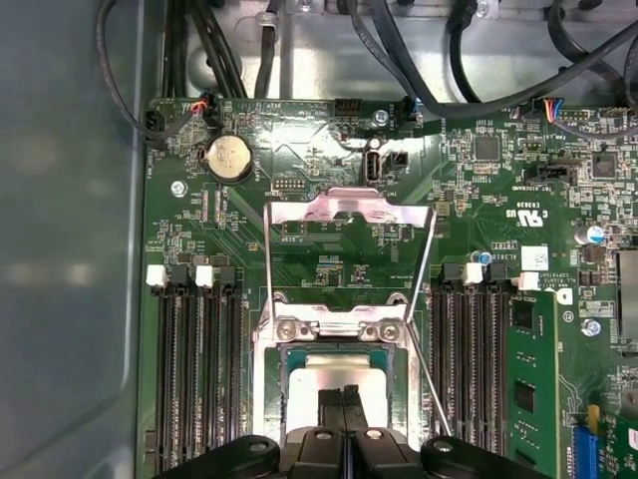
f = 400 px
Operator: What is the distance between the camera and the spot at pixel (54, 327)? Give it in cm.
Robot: 12.3 cm
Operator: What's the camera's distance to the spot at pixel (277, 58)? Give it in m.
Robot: 0.205 m
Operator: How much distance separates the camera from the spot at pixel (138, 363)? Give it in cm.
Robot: 17.8 cm
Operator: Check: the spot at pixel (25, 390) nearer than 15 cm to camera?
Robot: Yes
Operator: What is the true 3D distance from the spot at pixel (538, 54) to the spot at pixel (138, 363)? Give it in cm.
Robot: 25.4 cm
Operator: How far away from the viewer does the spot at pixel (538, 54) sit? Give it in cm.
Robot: 20.8 cm
